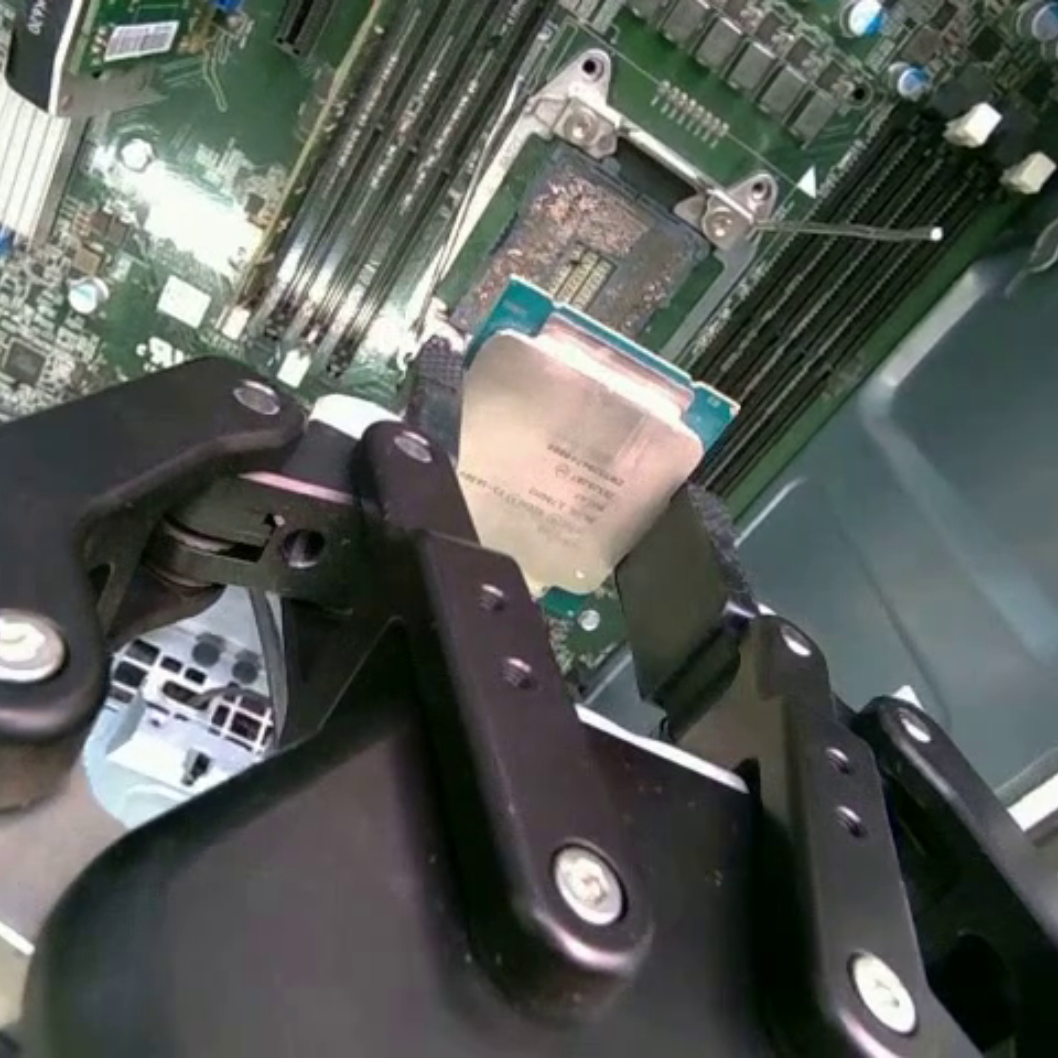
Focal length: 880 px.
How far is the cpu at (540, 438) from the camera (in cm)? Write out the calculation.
True size ≈ 4.0 cm
Opposite edges: (463, 392), (660, 510)
Apparent size = √((660 − 463)² + (510 − 392)²) = 230 px
Depth = focal length × true size / apparent size = 880 × 4.0 / 230 = 15.3 cm
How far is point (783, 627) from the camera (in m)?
0.123
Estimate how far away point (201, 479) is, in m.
0.093
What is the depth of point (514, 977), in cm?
5.8
